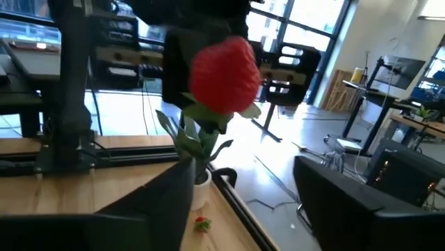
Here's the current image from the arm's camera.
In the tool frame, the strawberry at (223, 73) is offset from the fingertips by 1.2 cm left, 4.4 cm up and 0.8 cm back.
